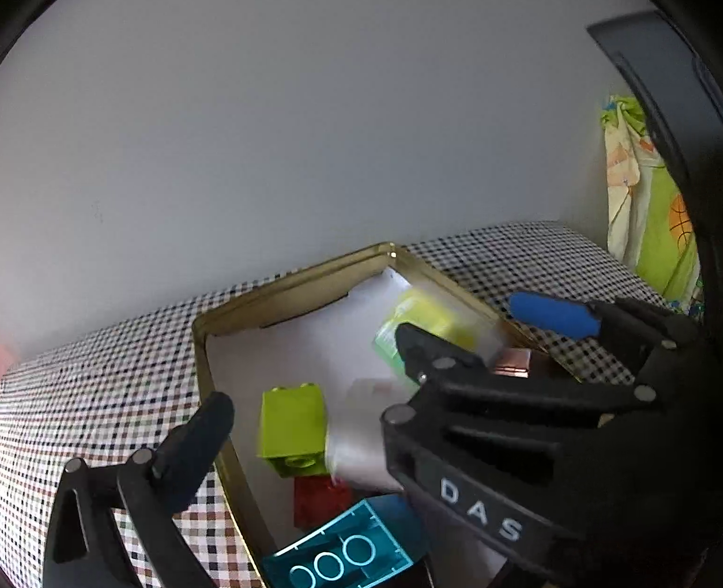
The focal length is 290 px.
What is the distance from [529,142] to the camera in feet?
1.253

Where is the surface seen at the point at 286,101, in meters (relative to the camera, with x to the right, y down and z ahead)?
(-0.086, -0.227, 0.278)

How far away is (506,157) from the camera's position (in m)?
0.389

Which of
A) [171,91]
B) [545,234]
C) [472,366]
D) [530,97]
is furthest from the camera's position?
[545,234]

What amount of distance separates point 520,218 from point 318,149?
0.378m

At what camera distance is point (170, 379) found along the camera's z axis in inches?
9.55

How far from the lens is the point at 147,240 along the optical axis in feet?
1.023

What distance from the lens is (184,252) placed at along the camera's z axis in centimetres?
34.0

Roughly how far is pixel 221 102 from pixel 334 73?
0.446 feet

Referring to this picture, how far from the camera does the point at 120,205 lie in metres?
0.271

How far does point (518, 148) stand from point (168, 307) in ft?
1.959

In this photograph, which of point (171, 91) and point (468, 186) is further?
point (468, 186)

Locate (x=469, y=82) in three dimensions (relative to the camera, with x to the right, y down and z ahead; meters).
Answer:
(0.155, -0.302, 0.310)

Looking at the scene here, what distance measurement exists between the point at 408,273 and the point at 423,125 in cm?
21.1

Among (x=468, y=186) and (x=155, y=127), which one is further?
(x=468, y=186)

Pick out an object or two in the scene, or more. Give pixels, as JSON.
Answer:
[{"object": "copper-coloured block", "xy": [513, 362]}, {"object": "red brick", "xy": [319, 501]}, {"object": "yellow-green printed cloth", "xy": [652, 212]}, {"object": "teal brick", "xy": [341, 556]}, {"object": "lime brick", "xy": [291, 427]}, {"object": "blurred pale box", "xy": [365, 437]}]

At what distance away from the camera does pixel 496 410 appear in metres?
0.073

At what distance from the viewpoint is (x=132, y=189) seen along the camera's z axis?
0.268 m
